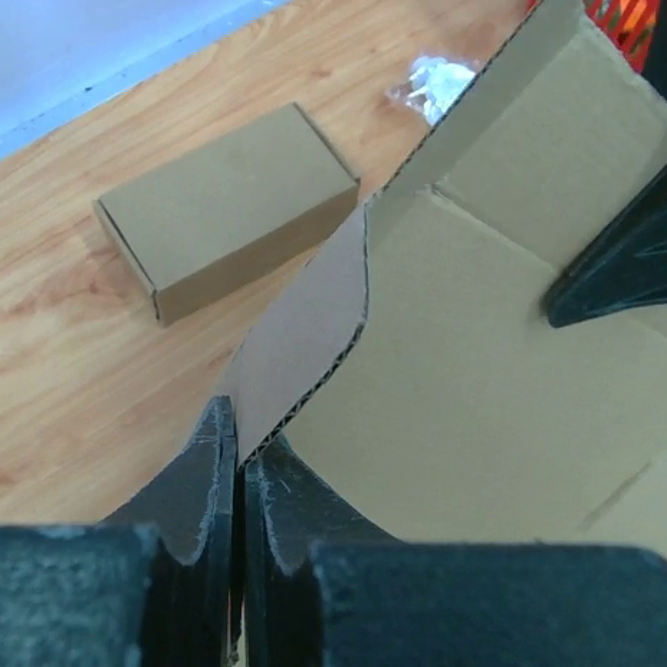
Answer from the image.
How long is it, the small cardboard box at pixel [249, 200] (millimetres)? 179 millimetres
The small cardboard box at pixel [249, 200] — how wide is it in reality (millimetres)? 108 millimetres
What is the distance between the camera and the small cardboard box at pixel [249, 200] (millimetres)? 462 millimetres
